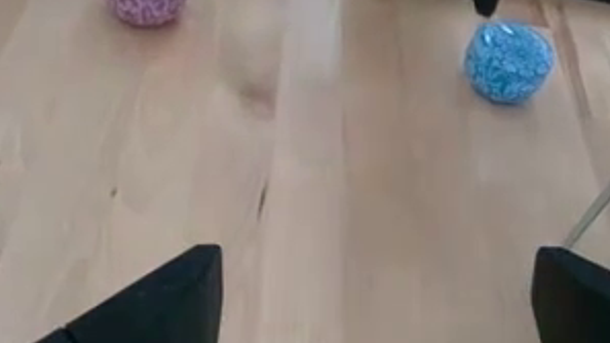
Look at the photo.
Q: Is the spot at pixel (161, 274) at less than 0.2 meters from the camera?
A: yes
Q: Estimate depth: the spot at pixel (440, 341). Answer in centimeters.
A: around 37.2 centimeters
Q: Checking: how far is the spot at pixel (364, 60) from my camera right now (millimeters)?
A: around 508 millimeters
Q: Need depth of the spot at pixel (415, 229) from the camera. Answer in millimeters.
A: around 417 millimeters
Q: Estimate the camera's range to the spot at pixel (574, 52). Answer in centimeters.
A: around 56.5 centimeters
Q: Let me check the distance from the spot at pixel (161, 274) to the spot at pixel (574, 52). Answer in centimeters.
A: around 54.7 centimeters
